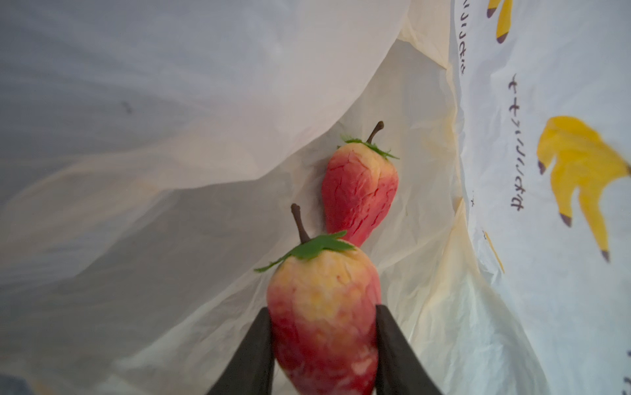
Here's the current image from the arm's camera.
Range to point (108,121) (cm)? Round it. 9 cm
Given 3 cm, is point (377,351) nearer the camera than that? no
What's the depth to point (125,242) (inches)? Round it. 4 in
